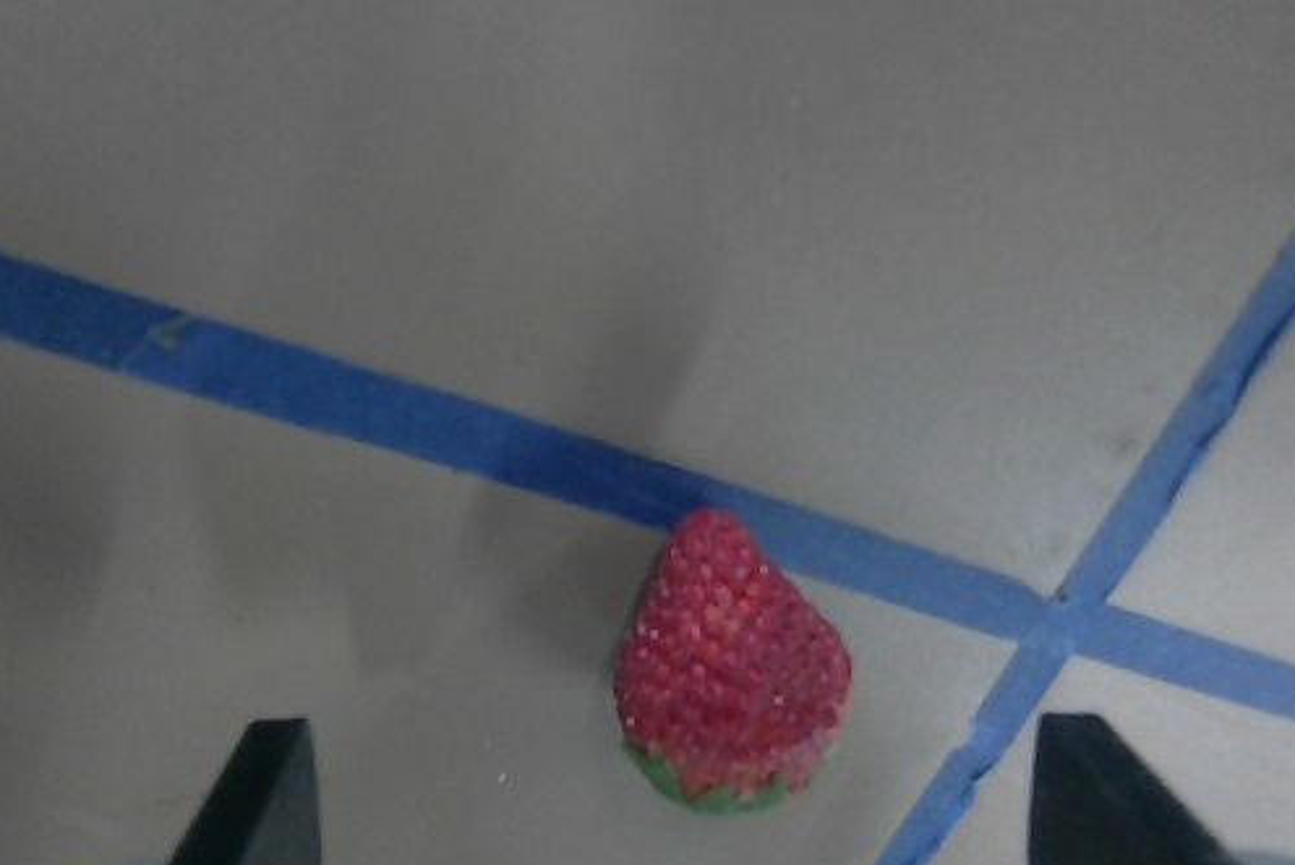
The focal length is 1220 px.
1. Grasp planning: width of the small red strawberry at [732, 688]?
0.03 m.
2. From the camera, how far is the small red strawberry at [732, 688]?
0.15 m.
